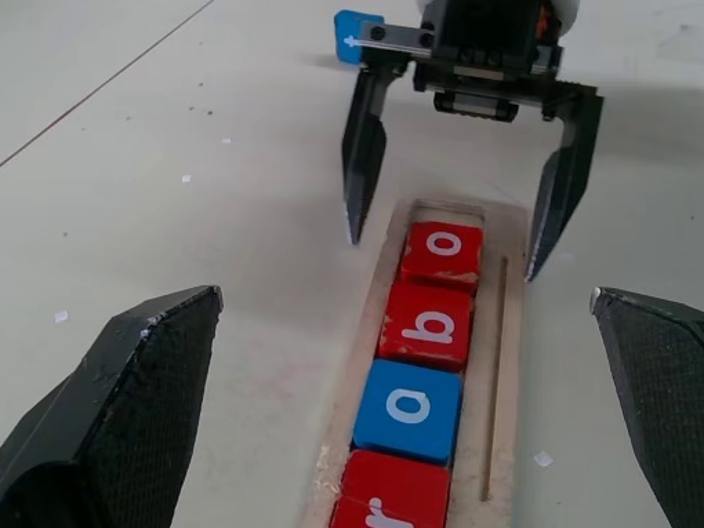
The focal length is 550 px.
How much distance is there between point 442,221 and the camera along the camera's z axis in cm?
25.3

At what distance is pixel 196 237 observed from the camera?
251 millimetres

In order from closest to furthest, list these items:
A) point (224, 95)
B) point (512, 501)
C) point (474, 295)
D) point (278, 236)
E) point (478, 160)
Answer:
point (512, 501) < point (474, 295) < point (278, 236) < point (478, 160) < point (224, 95)

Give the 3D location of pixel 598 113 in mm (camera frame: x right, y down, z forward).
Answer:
(94, -58, 207)

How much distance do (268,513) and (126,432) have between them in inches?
4.67

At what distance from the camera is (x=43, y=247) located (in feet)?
0.812

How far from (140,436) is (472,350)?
15.0cm

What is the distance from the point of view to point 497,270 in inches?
9.02

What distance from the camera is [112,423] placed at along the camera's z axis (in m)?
0.063

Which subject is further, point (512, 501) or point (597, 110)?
point (597, 110)

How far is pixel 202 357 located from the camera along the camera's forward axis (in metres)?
0.094

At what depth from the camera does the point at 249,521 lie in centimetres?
16.7

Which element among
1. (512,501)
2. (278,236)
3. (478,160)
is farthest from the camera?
(478,160)

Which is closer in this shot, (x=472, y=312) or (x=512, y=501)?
(x=512, y=501)

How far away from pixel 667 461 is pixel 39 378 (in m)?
0.206

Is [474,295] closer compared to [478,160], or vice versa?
[474,295]

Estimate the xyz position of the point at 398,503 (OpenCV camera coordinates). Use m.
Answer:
(0.013, 0.071, 0.159)

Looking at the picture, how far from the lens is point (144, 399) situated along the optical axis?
2.77 inches

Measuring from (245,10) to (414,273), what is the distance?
0.962 feet

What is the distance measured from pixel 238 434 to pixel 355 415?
41mm

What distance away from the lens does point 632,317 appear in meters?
0.089

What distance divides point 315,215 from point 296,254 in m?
0.026

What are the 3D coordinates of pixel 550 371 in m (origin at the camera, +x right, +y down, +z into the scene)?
(0.073, 0.040, 0.200)
